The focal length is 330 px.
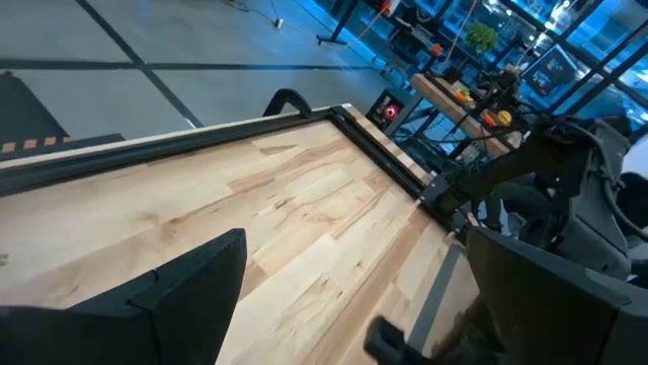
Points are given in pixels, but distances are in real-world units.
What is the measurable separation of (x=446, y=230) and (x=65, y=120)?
1.715m

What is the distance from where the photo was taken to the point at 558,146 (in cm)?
44.3

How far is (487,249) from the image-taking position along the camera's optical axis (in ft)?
0.310

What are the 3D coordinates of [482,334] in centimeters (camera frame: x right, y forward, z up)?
(13.6, 28.6, -13.0)

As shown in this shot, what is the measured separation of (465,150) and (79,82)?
3.142 m

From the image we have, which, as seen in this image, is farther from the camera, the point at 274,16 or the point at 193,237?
the point at 274,16

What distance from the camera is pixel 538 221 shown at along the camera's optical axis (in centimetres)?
30.2

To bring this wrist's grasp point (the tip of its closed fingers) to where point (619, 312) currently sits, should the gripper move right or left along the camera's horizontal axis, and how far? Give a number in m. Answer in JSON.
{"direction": "right", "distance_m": 0.041}

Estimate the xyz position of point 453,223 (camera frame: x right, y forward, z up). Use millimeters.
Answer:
(301, 785, -90)

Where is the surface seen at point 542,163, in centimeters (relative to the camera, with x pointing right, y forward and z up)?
(32.8, 49.7, 3.4)

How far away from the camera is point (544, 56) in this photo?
116.21 inches

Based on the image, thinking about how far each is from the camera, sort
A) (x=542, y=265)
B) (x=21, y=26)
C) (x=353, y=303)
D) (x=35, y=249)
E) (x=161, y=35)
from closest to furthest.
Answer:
(x=542, y=265), (x=35, y=249), (x=353, y=303), (x=21, y=26), (x=161, y=35)

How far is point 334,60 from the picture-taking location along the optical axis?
14.684ft

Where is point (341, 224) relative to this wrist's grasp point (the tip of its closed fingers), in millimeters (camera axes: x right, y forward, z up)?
(16, 477, -50)

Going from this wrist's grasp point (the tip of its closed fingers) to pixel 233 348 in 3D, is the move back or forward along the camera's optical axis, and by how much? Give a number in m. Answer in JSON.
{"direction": "forward", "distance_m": 0.231}

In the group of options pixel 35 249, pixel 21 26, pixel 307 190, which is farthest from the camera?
pixel 21 26

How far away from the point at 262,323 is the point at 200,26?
324.1 cm

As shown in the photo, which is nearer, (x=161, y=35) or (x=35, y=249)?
(x=35, y=249)

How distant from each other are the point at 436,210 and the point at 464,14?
427.6 cm

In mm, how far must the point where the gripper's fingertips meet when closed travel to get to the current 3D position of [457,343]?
250

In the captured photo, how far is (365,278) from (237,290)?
1.468 feet

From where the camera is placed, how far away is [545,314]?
73 millimetres

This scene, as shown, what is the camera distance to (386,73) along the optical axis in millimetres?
5045

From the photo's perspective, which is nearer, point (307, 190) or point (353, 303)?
point (353, 303)

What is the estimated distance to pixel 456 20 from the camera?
4157 mm

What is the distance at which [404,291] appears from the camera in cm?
55.0

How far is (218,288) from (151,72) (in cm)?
243.9
